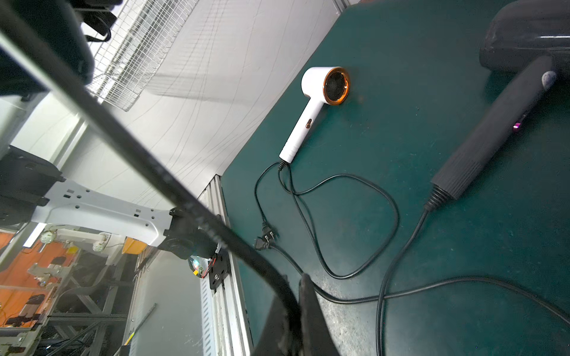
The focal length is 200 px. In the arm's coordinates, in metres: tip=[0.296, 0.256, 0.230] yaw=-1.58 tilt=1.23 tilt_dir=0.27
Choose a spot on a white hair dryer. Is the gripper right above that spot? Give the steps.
White hair dryer: pixel (325, 82)
Going straight down, the gripper lands at: (410, 321)
Error right in the image ≈ -0.024 m
Error up in the image ≈ 0.408 m
Image right, in the arm's axes = (cos(yaw), sin(yaw)) = (cos(-1.58), sin(-1.58)) = (-0.009, -1.000)
Image up, in the arm's axes = (-sin(yaw), cos(yaw)) = (1.000, -0.009)
Move = error right × image right + error up × image up = -0.024 × (-0.009, -1.000) + 0.408 × (1.000, -0.009) = (0.408, 0.020) m
Target = tip + move = (0.296, 0.256) + (0.408, 0.020) = (0.704, 0.276) m
Distance to move = √(0.408² + 0.020²) = 0.408 m
Lined up (within 0.02 m)? 0.408 ≥ 0.02, so no
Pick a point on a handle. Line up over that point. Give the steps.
Handle: pixel (529, 85)
Going straight down, the gripper lands at: (410, 321)
Error right in the image ≈ 0.201 m
Error up in the image ≈ 0.195 m
Image right, in the arm's axes = (cos(yaw), sin(yaw)) = (cos(-1.58), sin(-1.58)) = (-0.009, -1.000)
Image up, in the arm's axes = (-sin(yaw), cos(yaw)) = (1.000, -0.009)
Move = error right × image right + error up × image up = 0.201 × (-0.009, -1.000) + 0.195 × (1.000, -0.009) = (0.193, -0.203) m
Target = tip + move = (0.296, 0.256) + (0.193, -0.203) = (0.489, 0.053) m
Distance to move = √(0.193² + (-0.203)²) = 0.280 m
Lined up before the move (within 0.02 m)? 0.280 ≥ 0.02, so no
